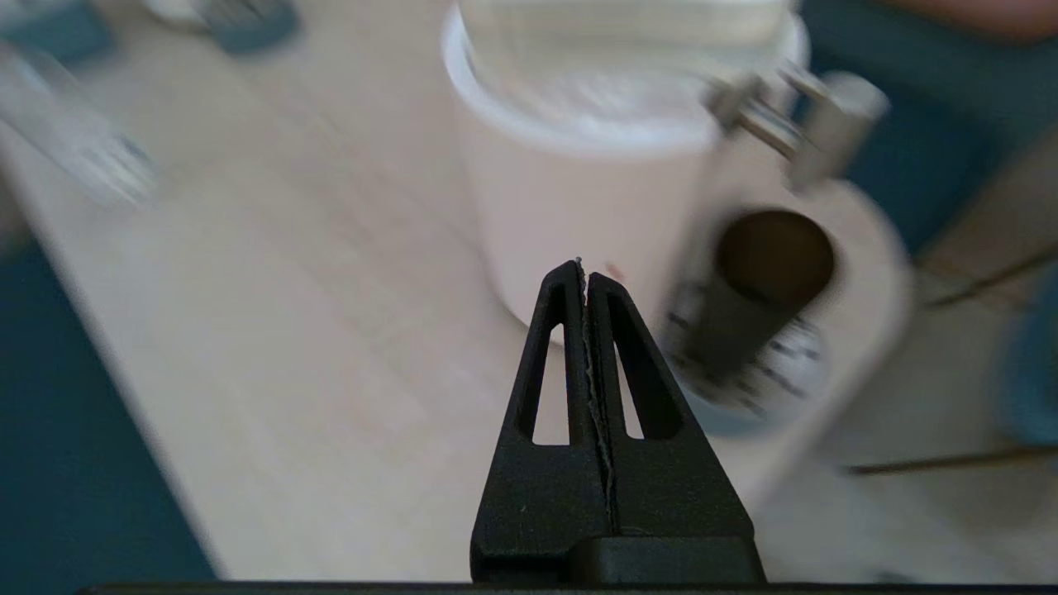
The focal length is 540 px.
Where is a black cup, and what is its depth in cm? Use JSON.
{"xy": [773, 265], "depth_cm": 34.2}
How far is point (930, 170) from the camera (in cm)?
98.4
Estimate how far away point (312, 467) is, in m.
0.42
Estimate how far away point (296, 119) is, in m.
0.65
